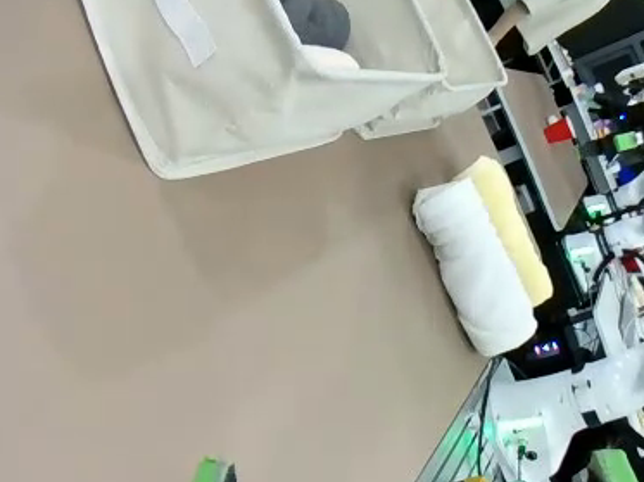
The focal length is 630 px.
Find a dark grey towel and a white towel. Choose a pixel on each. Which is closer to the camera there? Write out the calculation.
Dark grey towel: at (320, 19), depth: about 52.4 cm
White towel: at (480, 279), depth: about 71.3 cm
Compare the depths: 52.4 < 71.3
Closer to the camera: dark grey towel
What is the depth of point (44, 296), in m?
0.29
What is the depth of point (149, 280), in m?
0.36
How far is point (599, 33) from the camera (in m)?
3.95
